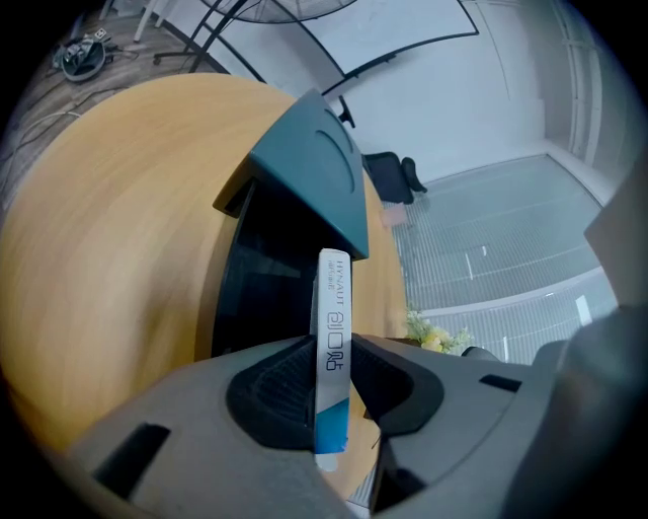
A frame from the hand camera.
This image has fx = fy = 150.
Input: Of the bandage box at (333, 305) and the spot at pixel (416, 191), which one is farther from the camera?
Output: spot at pixel (416, 191)
